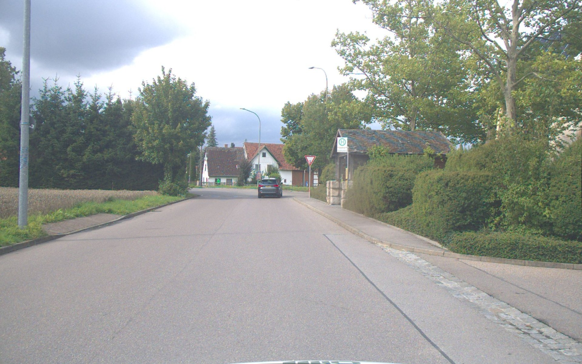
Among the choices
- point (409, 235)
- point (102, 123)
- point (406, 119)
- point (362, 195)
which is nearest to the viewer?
point (409, 235)

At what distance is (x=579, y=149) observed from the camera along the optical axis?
946cm

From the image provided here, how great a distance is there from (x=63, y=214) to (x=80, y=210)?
158 centimetres

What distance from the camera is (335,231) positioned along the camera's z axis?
14558 millimetres

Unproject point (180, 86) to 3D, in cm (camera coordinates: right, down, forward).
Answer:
(-874, -663, 3696)

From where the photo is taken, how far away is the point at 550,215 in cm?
901

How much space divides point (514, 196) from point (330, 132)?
26.0 m

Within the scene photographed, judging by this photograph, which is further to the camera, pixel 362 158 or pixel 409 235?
pixel 362 158

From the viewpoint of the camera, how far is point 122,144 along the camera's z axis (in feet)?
132

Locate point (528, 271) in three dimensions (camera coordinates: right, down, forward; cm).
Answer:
(394, 150, 830)

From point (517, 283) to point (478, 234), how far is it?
2550mm

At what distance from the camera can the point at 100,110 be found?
137 feet

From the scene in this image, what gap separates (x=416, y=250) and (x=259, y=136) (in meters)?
58.6

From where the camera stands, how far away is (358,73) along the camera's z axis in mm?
30094

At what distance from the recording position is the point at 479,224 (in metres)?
10.3

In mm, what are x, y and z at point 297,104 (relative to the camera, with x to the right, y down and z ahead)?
(213, -7934, 54666)

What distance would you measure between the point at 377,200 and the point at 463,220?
607 centimetres

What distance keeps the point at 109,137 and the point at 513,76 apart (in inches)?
1270

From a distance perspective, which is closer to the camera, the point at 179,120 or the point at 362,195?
the point at 362,195

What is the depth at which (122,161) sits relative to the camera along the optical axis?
1594 inches

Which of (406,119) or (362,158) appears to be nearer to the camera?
(362,158)

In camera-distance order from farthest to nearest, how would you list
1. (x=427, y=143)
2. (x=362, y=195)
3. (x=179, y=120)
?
(x=179, y=120), (x=427, y=143), (x=362, y=195)

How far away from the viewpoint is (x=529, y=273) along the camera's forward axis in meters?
8.22
